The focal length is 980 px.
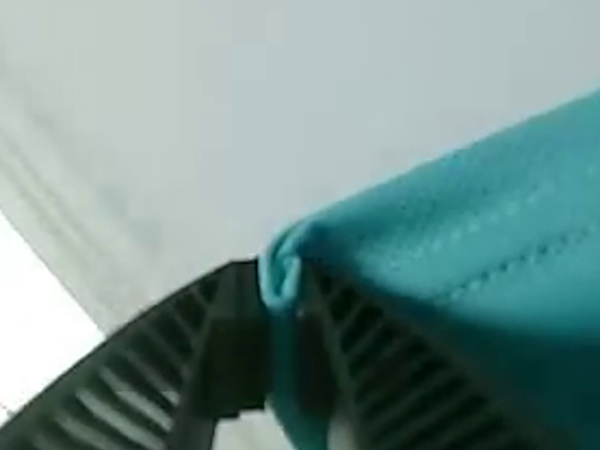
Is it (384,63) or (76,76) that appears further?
(76,76)

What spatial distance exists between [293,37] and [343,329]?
1.416 feet

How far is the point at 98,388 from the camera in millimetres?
106

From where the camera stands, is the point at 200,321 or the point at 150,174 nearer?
the point at 200,321

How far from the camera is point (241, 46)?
547mm

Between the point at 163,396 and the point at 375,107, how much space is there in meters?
0.438

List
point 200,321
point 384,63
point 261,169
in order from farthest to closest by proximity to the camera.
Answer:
point 261,169, point 384,63, point 200,321

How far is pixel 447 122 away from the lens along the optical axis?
1.708ft

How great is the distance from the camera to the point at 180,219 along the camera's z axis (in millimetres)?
609

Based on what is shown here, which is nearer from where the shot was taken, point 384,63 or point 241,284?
point 241,284

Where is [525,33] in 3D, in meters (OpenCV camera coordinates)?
(0.114, -0.096, 0.484)

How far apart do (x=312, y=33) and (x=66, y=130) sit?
0.607ft

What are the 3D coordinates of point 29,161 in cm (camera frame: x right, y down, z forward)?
(-17.5, -4.2, 63.9)

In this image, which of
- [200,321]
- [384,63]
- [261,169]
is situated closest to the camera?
[200,321]

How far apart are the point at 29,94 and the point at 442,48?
27.1 cm

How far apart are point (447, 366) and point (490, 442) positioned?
1.3 cm

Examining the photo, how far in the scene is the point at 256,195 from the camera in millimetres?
582

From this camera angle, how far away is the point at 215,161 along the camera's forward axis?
58.4 cm

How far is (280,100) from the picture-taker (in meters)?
0.552

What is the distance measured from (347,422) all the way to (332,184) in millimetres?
456

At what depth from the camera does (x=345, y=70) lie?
53.0cm

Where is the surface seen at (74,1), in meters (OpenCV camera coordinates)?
(-0.135, -0.134, 0.578)

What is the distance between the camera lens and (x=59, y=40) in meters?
0.593
